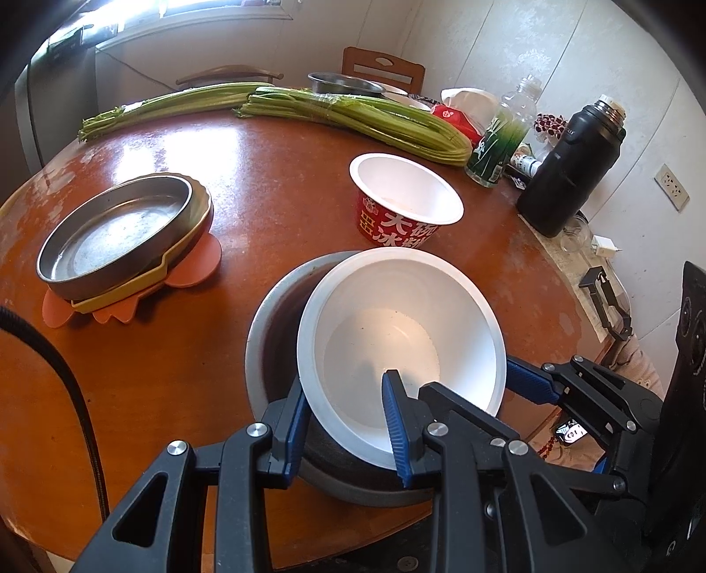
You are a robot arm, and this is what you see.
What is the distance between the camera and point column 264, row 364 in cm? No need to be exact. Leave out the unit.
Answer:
12
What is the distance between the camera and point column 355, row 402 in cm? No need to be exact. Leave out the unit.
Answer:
15
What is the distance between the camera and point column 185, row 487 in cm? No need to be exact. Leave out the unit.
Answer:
5
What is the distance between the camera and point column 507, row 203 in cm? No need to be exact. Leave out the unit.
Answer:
40
